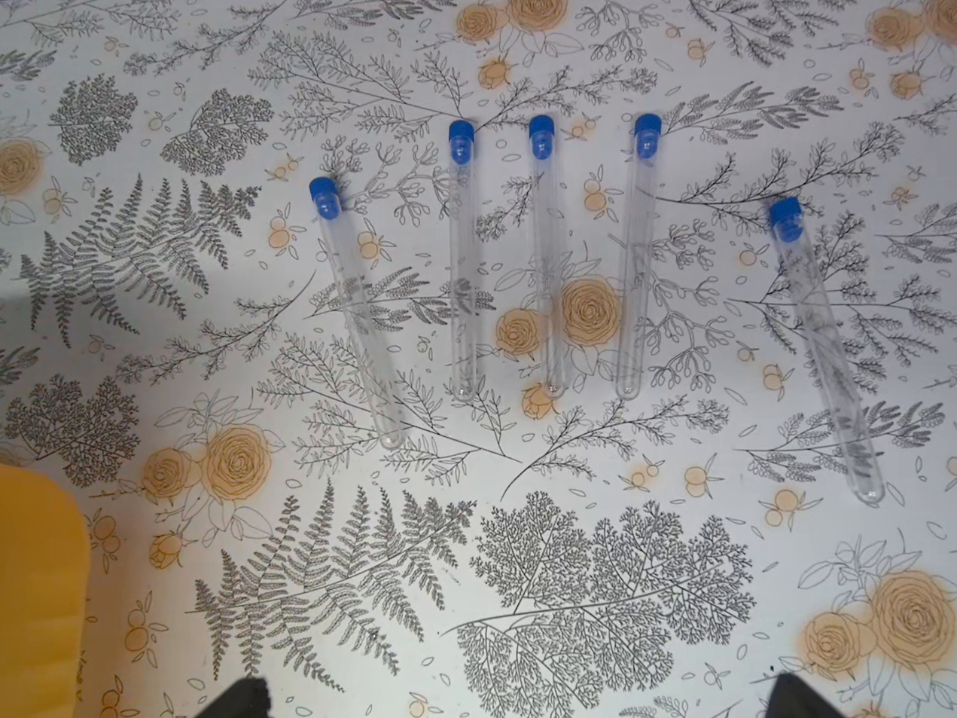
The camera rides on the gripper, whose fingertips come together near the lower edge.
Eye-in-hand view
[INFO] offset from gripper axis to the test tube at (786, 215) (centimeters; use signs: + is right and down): (15.2, -5.5)
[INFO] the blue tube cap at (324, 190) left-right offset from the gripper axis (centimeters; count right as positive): -11.2
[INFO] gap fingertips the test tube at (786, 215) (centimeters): 28.8
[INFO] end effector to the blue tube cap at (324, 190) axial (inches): 10.3
